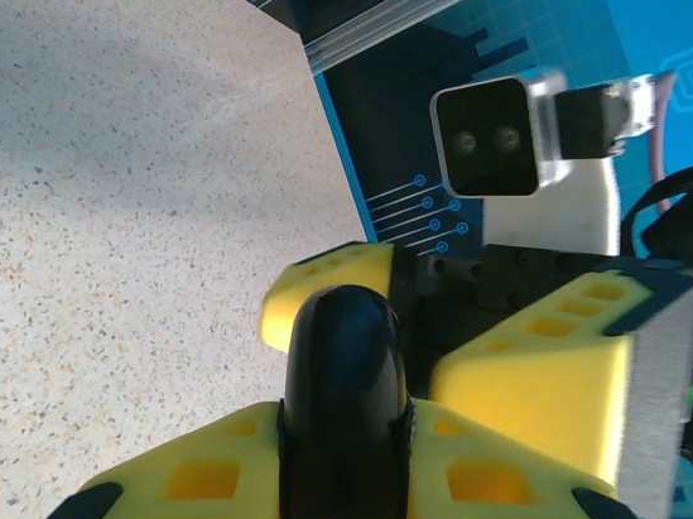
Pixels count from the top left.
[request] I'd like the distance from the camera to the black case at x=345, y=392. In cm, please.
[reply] Its depth is about 7.4 cm.
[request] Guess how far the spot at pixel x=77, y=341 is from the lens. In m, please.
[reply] It's about 0.282 m away.
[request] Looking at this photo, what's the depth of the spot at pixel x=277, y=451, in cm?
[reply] Looks like 7.6 cm.
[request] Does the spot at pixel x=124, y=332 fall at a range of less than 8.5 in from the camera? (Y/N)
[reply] N
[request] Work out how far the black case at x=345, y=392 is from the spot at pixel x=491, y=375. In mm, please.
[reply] About 40 mm apart.
